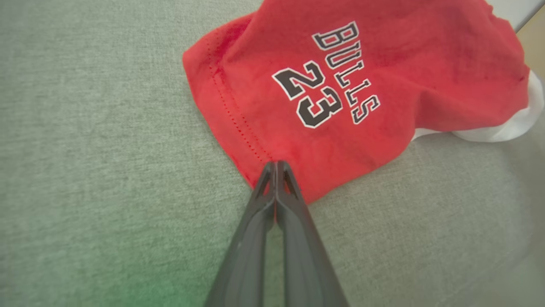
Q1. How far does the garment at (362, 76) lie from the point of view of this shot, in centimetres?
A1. 13.7cm.

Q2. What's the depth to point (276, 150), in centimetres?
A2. 10.8cm.

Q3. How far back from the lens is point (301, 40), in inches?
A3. 4.6in.

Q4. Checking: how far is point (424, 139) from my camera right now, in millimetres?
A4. 144mm.

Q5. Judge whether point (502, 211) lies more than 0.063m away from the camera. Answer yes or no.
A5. Yes.

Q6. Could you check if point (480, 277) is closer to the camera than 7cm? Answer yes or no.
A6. No.

